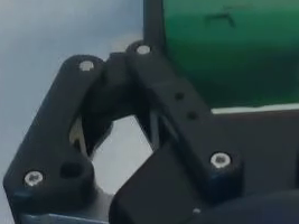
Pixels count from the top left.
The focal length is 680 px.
Question: From the camera, how far is the green block at (234, 18)? No need to be exact.
Answer: 0.21 meters

Question: How far is the surface at (43, 81) from where the picture was taken? No need to be exact.
Answer: 0.30 meters

Question: What's farther from the viewpoint: the surface at (112, 28) or the surface at (0, 145)?
Answer: the surface at (0, 145)

Question: distance from camera to the surface at (20, 37)? No need to be exact.
Answer: 0.29 meters

Question: From the viewpoint of this shot, is the surface at (18, 77) under 0.1 meters away?
Answer: no

Question: How far back from the lens is the surface at (69, 8)? No need to be exact.
Answer: 0.28 meters

Question: What is the depth value of the surface at (111, 136)? No need to be exact.
Answer: 0.33 meters

Question: Calculate the distance from the green block at (234, 18) to the surface at (0, 145). No need to be exact.
Answer: 0.17 meters

